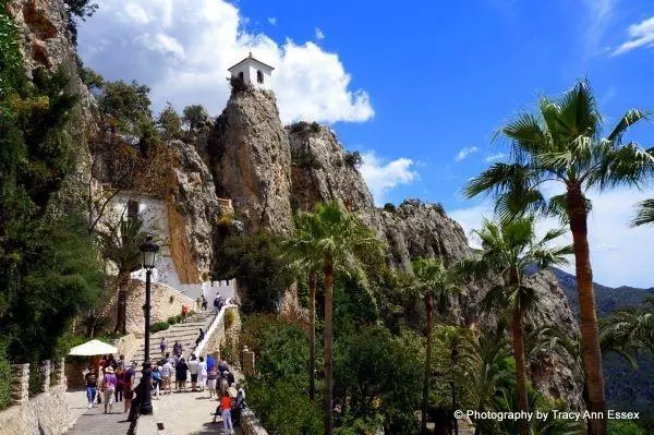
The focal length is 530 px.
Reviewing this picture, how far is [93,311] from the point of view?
28.3 metres

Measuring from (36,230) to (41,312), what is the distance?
220 centimetres

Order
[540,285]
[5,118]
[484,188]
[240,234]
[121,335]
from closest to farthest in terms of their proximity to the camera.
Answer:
[484,188], [5,118], [121,335], [240,234], [540,285]

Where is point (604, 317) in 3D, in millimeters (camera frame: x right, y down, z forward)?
(6457, 2334, 12406)

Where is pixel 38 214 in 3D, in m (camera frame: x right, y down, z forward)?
(-8.00, -0.09, 14.80)

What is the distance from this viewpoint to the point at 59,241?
15.6 meters

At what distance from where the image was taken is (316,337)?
119 ft

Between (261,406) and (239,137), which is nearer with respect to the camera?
(261,406)

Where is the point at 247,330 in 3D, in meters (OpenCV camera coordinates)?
(-4.89, 7.02, 33.00)

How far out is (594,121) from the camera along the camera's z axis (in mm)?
8180

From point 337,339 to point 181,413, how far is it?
565 inches

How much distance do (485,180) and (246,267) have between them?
32.7 metres

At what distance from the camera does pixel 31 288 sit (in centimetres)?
1351

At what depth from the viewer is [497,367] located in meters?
27.3

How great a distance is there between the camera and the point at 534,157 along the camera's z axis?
8.30 metres

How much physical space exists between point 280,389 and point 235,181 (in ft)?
108

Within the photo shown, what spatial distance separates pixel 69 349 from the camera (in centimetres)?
1934

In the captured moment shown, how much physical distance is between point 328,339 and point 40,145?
1045 centimetres

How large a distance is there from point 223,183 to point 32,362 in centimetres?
3319

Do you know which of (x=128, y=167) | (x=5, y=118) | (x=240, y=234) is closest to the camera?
(x=5, y=118)

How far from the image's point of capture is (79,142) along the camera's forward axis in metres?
26.4

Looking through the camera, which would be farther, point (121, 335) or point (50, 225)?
point (121, 335)

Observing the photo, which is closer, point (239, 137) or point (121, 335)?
point (121, 335)
